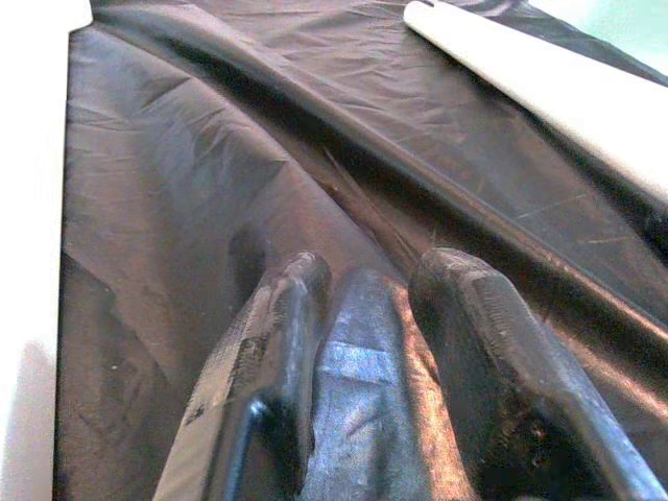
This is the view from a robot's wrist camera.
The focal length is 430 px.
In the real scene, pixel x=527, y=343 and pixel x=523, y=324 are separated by 0.4 centimeters, point to point.
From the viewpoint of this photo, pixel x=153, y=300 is 15.6 centimeters away.
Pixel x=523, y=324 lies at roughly 6.3 centimeters from the camera.
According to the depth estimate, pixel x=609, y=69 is 26.4 centimeters from the camera.
